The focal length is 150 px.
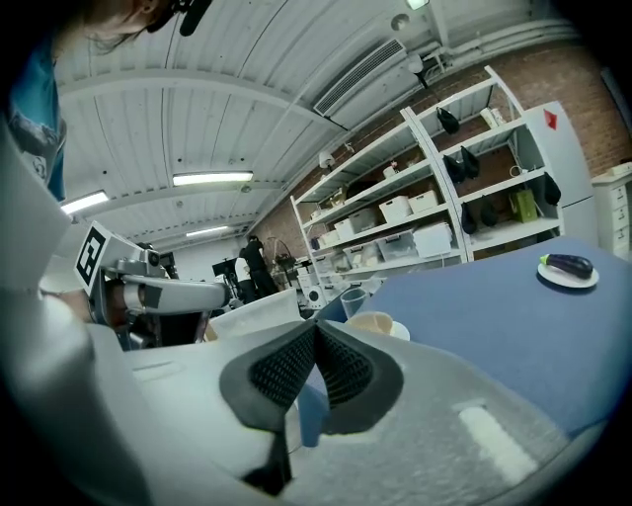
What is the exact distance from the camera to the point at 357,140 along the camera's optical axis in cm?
198.7

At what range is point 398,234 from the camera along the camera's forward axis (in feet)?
4.634

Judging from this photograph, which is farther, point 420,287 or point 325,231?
point 325,231

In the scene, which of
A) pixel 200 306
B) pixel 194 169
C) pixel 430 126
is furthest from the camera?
pixel 194 169

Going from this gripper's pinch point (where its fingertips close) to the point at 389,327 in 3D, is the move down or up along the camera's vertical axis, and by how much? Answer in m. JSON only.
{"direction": "down", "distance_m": 0.110}

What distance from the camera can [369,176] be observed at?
2.006 meters

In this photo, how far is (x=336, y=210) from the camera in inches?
73.57

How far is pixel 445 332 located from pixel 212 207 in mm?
4422

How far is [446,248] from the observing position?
1.031m

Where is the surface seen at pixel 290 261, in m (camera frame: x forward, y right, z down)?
(3.237, -0.554, 0.286)

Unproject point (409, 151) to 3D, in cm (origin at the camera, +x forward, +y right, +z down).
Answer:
(153.9, 119.9, -124.3)

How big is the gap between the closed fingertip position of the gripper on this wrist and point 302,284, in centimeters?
296.7

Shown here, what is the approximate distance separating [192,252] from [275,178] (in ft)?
13.846

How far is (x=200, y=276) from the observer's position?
4.612 metres

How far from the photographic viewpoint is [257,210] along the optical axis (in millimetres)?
4782

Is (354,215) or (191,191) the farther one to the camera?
(191,191)

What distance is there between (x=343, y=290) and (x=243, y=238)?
510.2cm

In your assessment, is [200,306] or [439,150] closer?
[200,306]

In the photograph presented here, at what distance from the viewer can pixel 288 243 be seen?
397.5 centimetres

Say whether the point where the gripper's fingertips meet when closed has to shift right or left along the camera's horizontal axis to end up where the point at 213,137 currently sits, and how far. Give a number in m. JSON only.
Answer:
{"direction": "left", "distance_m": 1.360}

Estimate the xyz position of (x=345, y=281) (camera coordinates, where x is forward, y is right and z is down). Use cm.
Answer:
(200.8, 40.1, 45.2)

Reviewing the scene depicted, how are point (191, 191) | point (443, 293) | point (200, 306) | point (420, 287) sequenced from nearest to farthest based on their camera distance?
point (200, 306)
point (443, 293)
point (420, 287)
point (191, 191)

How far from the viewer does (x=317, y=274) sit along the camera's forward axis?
7.929 ft

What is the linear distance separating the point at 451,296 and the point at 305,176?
3.141m

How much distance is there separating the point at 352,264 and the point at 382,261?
1.301 ft

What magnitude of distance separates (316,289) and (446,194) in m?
2.174

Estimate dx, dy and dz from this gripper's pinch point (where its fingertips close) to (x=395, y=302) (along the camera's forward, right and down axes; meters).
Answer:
(0.323, 0.261, 0.122)
